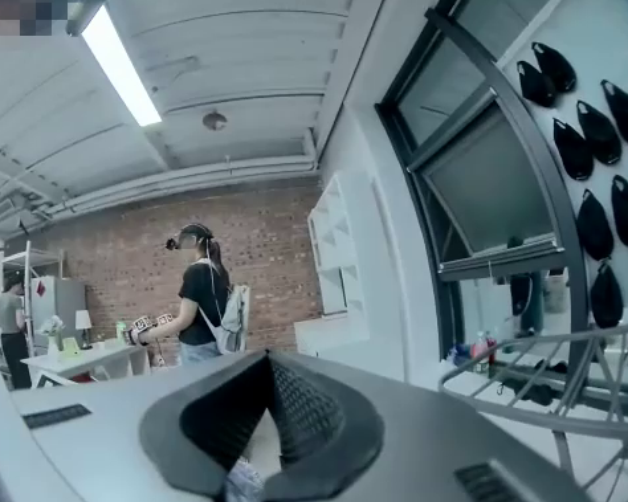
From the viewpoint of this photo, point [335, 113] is 182 cm away.
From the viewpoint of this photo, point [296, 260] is 243 cm away.
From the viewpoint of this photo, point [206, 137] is 190 cm away.
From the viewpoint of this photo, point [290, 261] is 241 cm away.
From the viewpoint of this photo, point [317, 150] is 238 cm away.
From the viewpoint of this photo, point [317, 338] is 146 cm away.
